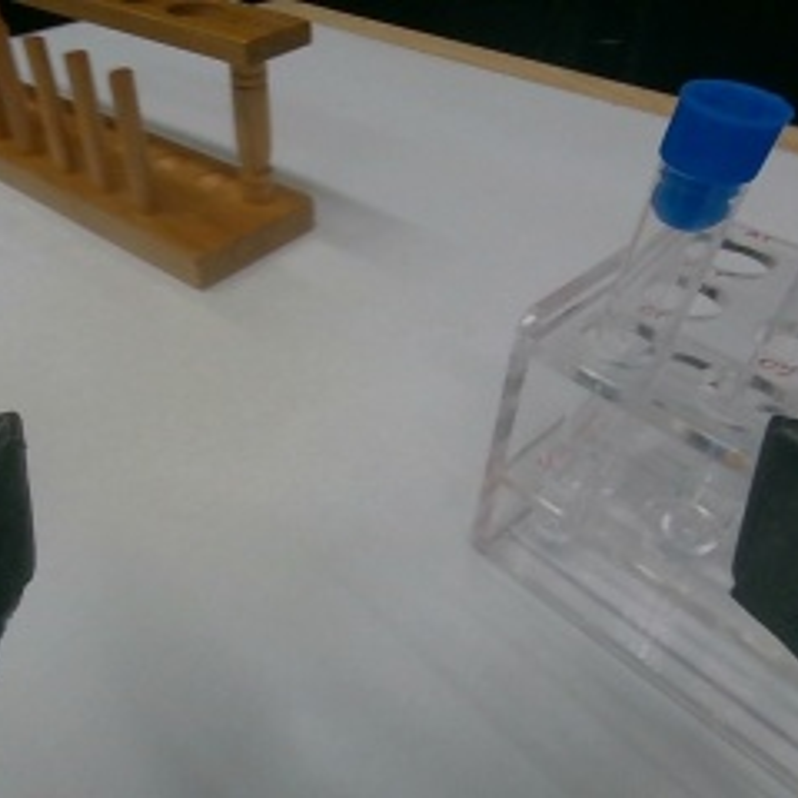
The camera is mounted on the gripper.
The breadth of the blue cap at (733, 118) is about 1.5 cm.
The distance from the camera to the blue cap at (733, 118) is 10.6 cm.
